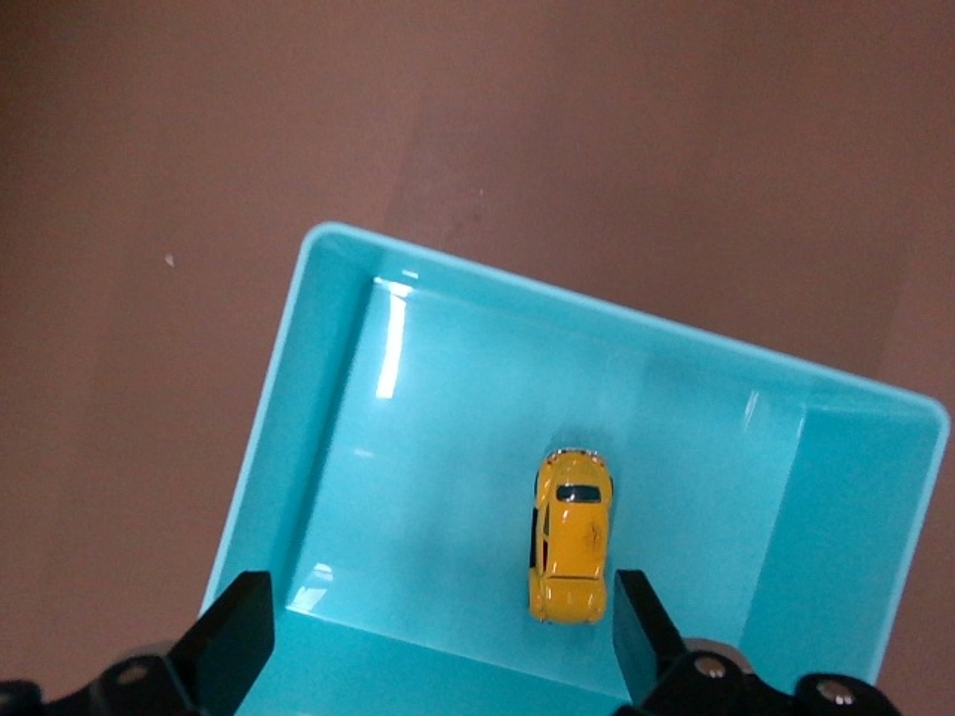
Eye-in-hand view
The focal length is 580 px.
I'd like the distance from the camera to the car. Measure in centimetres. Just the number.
32.0

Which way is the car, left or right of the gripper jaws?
right

